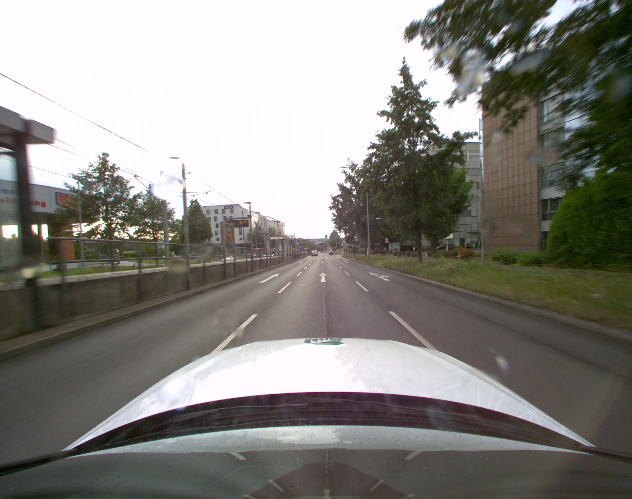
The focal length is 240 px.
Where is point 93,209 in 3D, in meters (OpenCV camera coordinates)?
(-27.07, -4.49, 28.14)

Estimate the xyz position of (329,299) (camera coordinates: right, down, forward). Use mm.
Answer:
(267, 1568, 7342)

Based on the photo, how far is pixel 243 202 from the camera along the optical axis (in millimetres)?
17396

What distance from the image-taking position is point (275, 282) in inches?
467

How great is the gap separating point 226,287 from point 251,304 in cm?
416

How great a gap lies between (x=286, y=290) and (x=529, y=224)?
32.1 m

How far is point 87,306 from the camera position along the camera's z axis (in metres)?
5.29

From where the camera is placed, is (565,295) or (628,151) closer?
(628,151)

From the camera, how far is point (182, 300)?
7601 mm

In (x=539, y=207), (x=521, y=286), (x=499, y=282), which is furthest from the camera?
(x=539, y=207)

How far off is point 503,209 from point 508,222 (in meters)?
1.66

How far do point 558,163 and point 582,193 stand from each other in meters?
9.88

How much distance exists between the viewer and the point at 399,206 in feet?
47.5

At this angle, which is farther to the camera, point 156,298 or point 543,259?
point 543,259

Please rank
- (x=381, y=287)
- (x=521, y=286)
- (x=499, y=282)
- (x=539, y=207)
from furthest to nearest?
(x=539, y=207)
(x=381, y=287)
(x=499, y=282)
(x=521, y=286)

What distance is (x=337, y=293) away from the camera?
27.6 ft

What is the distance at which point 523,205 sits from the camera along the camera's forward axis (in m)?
28.2

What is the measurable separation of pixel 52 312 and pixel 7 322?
25.0 inches

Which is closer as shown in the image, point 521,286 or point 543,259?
point 521,286

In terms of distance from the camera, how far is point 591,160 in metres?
5.08

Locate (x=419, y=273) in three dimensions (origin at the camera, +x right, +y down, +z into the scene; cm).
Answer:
(528, 136, 1263)

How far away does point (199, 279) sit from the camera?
9.97 meters

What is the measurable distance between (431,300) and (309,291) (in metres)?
4.23
